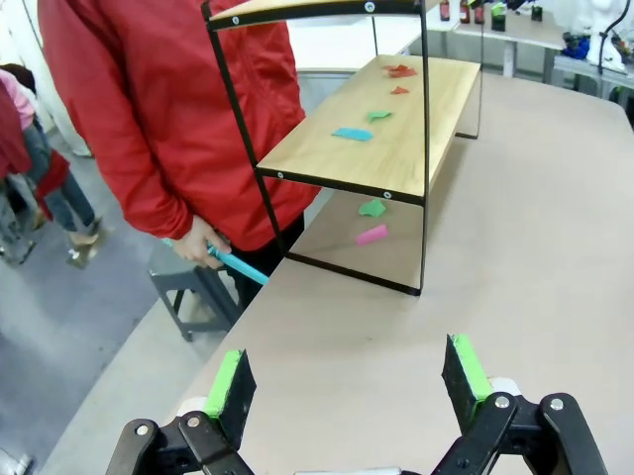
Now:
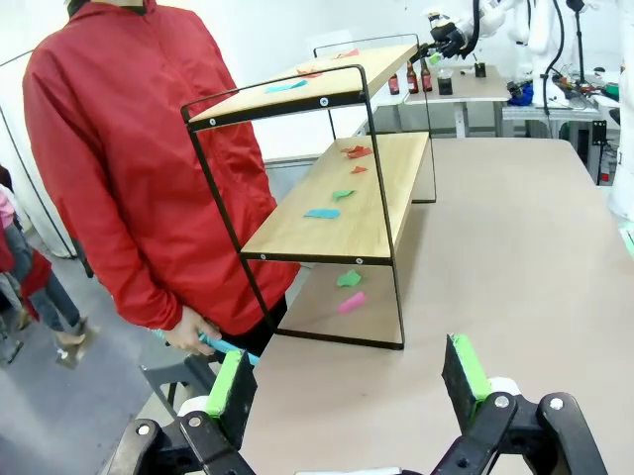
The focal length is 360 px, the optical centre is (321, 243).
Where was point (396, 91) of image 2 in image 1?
[446, 18]
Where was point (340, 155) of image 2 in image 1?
[380, 72]
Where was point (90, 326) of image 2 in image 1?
[104, 226]
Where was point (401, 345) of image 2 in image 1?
[418, 291]
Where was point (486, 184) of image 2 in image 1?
[532, 131]
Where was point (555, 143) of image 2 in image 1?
[606, 105]
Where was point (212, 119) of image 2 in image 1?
[235, 17]
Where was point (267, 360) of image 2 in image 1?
[275, 285]
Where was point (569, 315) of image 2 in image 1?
[598, 295]
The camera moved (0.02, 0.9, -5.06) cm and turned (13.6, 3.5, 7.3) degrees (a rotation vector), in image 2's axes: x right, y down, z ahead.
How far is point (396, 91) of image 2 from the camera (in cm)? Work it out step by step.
In image 1: (446, 18)
Lens distortion: too large to triangulate
Depth ≈ 205.8 cm
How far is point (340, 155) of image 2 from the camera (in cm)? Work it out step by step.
In image 1: (380, 72)
Lens distortion: too large to triangulate
Depth ≈ 65.1 cm
